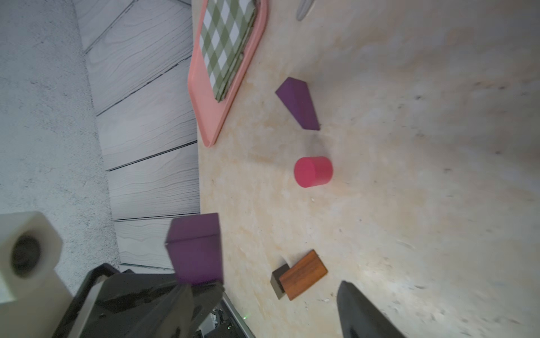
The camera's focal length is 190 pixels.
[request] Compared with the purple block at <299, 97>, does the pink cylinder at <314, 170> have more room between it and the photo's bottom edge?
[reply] No
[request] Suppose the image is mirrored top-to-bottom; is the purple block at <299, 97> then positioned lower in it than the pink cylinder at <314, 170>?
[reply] Yes
